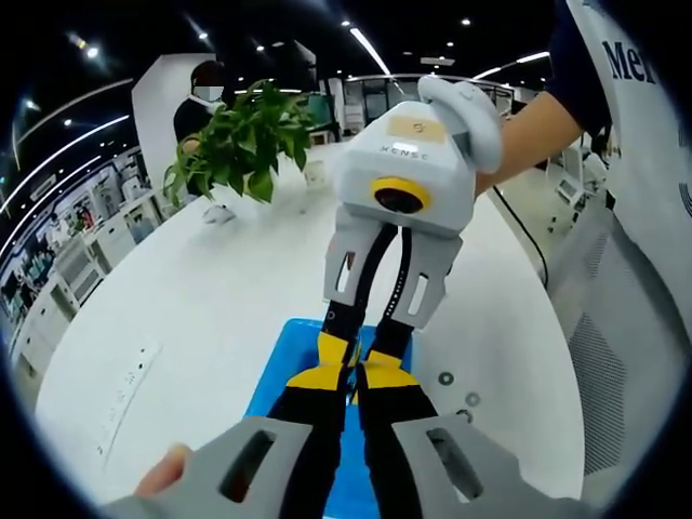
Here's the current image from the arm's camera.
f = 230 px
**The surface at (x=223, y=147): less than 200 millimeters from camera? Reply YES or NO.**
NO

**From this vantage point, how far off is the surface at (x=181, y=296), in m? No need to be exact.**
Roughly 0.35 meters.

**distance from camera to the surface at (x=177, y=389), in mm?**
About 196 millimeters from the camera.

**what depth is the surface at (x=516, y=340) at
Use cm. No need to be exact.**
The camera is 21 centimeters from the surface at (x=516, y=340).

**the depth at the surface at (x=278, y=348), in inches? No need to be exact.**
The surface at (x=278, y=348) sits about 8 inches away.

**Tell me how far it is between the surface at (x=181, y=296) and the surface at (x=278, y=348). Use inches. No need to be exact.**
It's about 12 inches.

